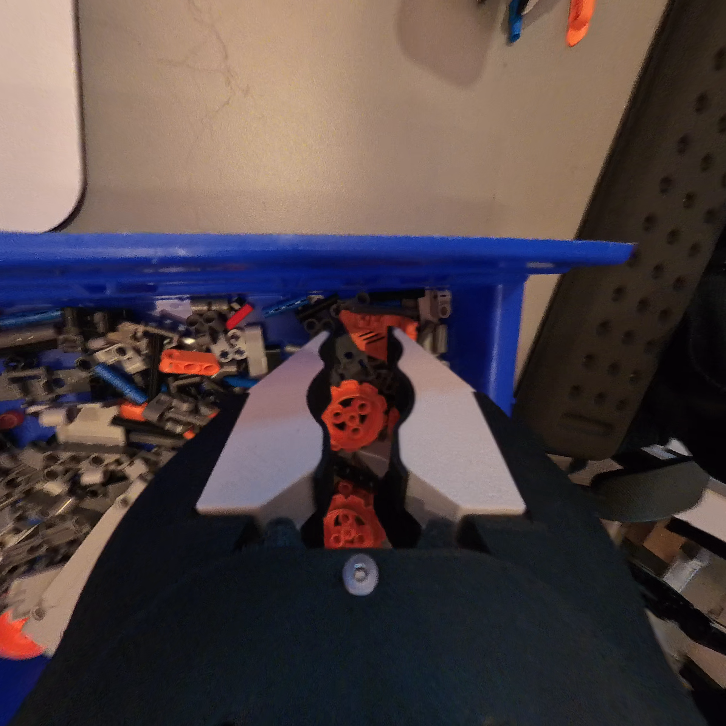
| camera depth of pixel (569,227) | 7.5 inches |
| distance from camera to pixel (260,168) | 5.6 inches |
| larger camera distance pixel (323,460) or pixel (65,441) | pixel (65,441) |
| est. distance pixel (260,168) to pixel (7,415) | 6.2 inches |
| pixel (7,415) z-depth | 5.3 inches |
